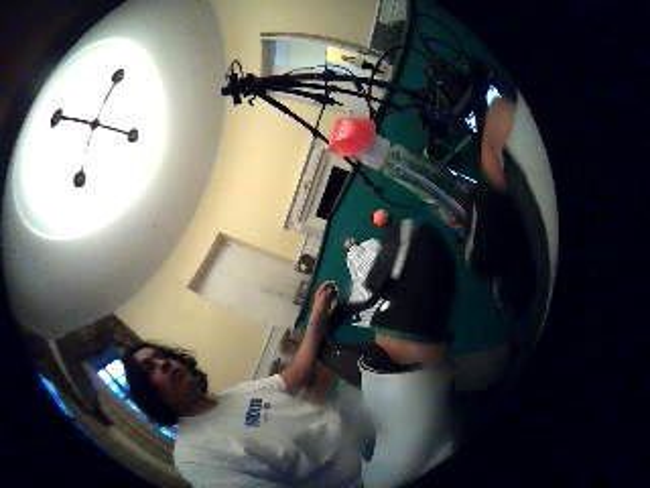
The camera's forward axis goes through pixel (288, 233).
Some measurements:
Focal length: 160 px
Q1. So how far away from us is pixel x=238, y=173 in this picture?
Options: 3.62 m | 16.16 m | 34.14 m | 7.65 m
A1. 3.62 m

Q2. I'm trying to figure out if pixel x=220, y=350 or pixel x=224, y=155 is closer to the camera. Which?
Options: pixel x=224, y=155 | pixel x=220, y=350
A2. pixel x=220, y=350

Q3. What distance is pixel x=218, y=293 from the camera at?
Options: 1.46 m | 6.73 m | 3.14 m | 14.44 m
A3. 3.14 m

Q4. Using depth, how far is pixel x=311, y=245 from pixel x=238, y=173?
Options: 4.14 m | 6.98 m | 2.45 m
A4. 2.45 m

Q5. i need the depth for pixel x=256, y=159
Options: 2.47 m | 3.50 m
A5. 3.50 m

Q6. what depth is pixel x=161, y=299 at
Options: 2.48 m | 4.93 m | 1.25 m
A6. 2.48 m

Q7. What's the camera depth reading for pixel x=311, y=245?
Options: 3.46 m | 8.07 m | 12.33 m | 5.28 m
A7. 3.46 m

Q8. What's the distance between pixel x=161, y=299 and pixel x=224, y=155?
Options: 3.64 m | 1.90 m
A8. 3.64 m

